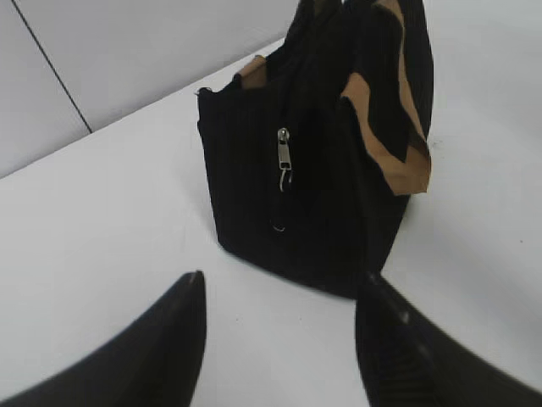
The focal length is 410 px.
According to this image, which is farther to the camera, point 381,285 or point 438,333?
point 381,285

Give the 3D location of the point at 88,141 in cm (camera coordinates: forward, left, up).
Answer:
(57.1, 25.2, 6.9)

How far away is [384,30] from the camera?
0.911 feet

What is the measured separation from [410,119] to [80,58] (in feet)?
1.378

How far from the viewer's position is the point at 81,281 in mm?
426

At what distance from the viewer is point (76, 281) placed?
1.400 feet

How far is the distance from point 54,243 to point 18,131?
173mm

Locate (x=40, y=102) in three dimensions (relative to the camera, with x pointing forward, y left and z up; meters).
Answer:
(0.528, 0.294, 0.112)

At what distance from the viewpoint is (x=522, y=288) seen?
34.6 centimetres

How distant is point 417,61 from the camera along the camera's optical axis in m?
0.313

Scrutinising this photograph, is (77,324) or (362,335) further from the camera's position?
(77,324)

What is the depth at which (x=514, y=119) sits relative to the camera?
0.459 metres

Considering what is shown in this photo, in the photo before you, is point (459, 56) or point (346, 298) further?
point (459, 56)

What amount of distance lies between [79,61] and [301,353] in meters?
0.437

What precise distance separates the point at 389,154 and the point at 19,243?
1.360ft

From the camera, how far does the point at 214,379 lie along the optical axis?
34.5cm

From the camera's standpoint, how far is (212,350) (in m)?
0.360

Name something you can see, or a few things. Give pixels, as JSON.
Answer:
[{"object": "zipper", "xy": [284, 156]}]
